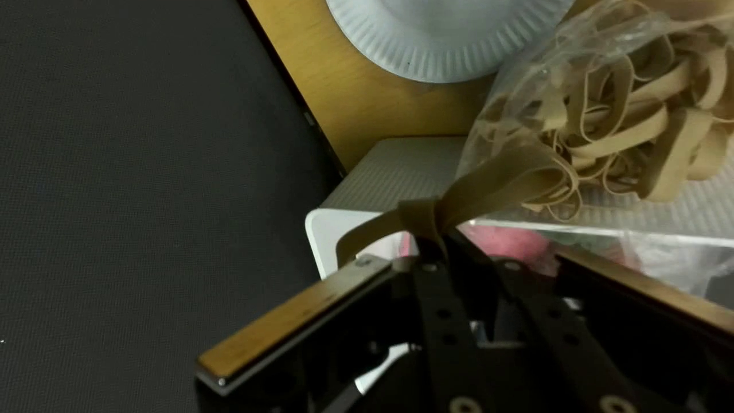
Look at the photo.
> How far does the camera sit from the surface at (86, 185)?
It's about 13.9 inches away.
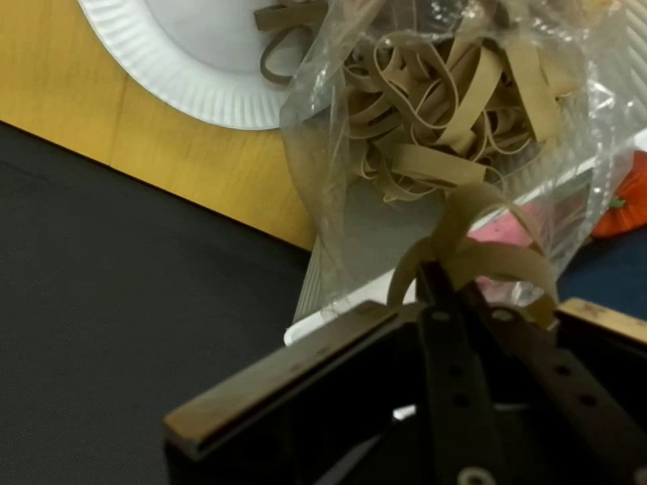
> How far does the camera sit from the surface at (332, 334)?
It's about 4.6 inches away.
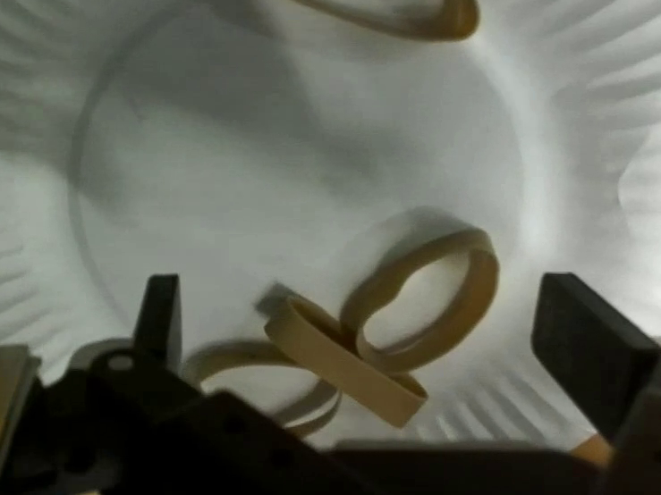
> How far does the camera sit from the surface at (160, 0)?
It's about 6.8 inches away.
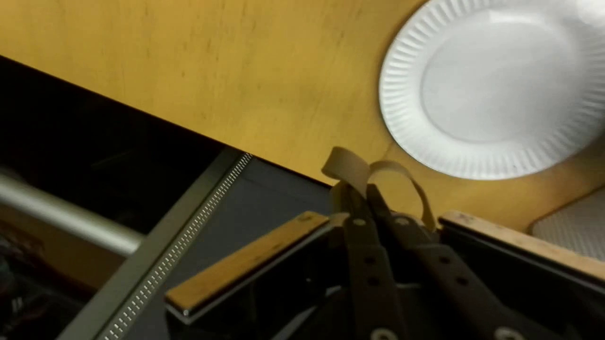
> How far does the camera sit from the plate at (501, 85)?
It's about 14.3 inches away.
